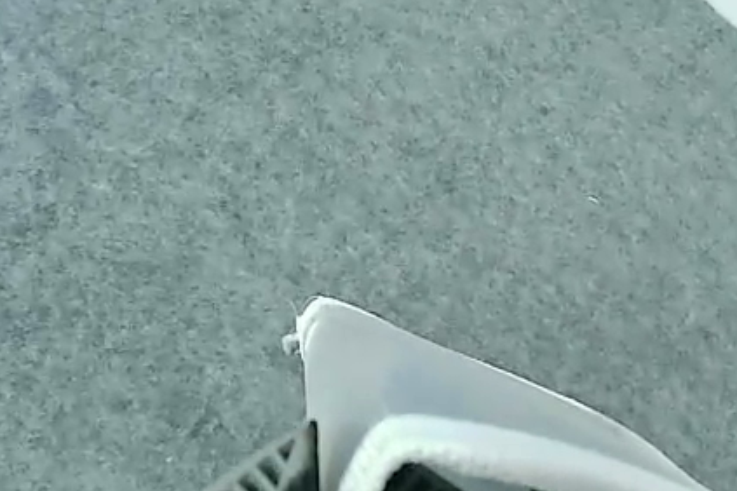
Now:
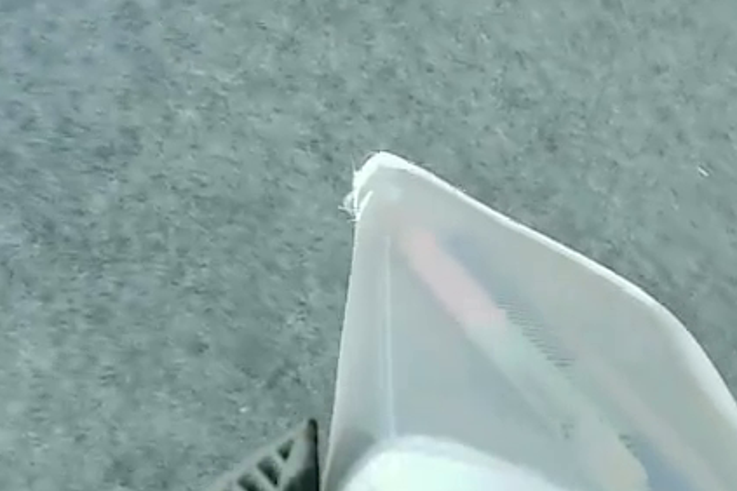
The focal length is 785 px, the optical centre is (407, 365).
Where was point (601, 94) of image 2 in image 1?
[492, 138]
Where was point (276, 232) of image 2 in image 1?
[192, 289]
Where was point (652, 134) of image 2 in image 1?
[543, 170]
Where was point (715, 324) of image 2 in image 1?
[617, 340]
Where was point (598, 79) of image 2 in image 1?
[487, 124]
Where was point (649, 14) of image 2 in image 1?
[530, 62]
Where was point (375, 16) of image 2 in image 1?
[274, 83]
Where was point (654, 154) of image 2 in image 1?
[546, 187]
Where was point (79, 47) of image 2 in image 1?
out of view
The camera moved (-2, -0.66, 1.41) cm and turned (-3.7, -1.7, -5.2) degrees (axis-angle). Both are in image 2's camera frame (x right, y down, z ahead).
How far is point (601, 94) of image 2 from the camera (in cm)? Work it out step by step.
In image 1: (492, 138)
Lens distortion: small
Corrected for the turn = (492, 138) rotated by (3.7, 1.7, 5.2) degrees = (541, 91)
Disparity in x = 541 - 601 = -60 px
Pixels from centre = 541 - 407 = 134 px
Depth = (focal length × move right - pixels from centre × move ahead) / disparity = (785 × (-2) - 134 × 1.41) / (-60) = (-1570 - 188.94) / (-60) = -1758.94 / (-60) = 29.3 cm
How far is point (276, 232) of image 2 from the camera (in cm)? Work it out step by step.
In image 1: (192, 289)
Lens distortion: small
Corrected for the turn = (192, 289) rotated by (3.7, 1.7, 5.2) degrees = (225, 220)
Disparity in x = 225 - 276 = -51 px
Pixels from centre = 225 - 407 = -182 px
Depth = (focal length × move right - pixels from centre × move ahead) / disparity = (785 × (-2) - (-182) × 1.41) / (-51) = (-1570 - (-256.62)) / (-51) = -1313.38 / (-51) = 25.8 cm
